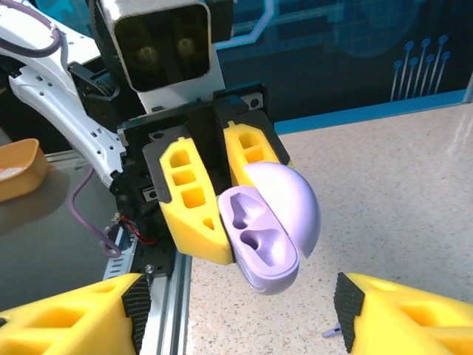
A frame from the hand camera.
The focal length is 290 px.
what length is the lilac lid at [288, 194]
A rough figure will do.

4 centimetres

